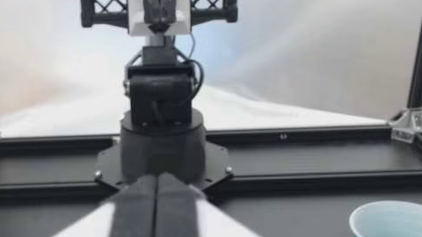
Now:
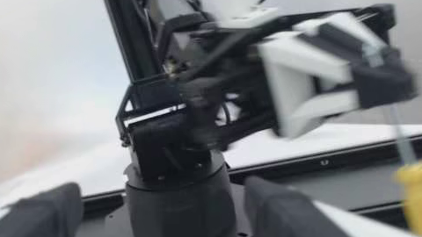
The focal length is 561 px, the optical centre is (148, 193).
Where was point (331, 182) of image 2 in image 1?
[286, 152]
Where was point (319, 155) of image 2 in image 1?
[280, 130]
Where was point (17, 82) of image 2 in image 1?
[37, 29]
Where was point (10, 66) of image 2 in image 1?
[34, 13]
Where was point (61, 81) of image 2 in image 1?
[75, 33]
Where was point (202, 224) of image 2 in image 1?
[178, 167]
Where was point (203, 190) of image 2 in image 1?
[183, 140]
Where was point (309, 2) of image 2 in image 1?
[292, 0]
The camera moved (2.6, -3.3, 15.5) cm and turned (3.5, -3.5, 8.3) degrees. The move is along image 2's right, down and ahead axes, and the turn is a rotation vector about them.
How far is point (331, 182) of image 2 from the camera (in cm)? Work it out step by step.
Match in image 1: (286, 152)
Lens distortion: small
With the camera's turn undone = (286, 152) rotated by (-3.5, 3.5, -8.3) degrees = (317, 164)
Disparity in y = 164 - 182 = -18 px
Pixels from centre = 164 - 193 = -29 px
Depth = (focal length · move down - pixels from centre · move ahead) / disparity = (561 · (-3.3) - (-29) · 15.5) / (-18) = (-1851.3 - (-449.5)) / (-18) = -1401.8 / (-18) = 77.9 cm
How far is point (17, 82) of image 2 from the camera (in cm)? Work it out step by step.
Match in image 1: (37, 29)
Lens distortion: small
With the camera's turn undone = (37, 29) rotated by (-3.5, 3.5, -8.3) degrees = (54, 82)
Disparity in x = 54 - 17 = 37 px
Pixels from centre = 54 - 148 = -94 px
Depth = (focal length · move right - pixels from centre · move ahead) / disparity = (561 · 2.6 - (-94) · 15.5) / 37 = (1458.6 - (-1457)) / 37 = 2915.6 / 37 = 78.8 cm
